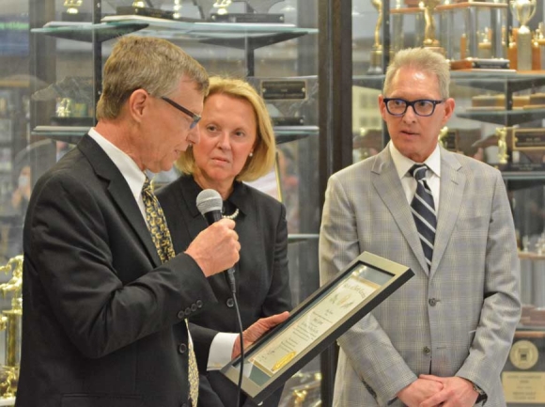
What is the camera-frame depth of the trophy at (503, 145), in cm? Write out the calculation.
Edge pixels: (501, 127), (503, 164)
Real span across the line of sight ≈ 16.1 cm
Apparent span = √((503 − 501)² + (164 − 127)²) = 37 px
Focal length ≈ 1530 px
Depth = focal length × real span ÷ apparent span = 1530 × 16.1 ÷ 37 = 665.8 cm
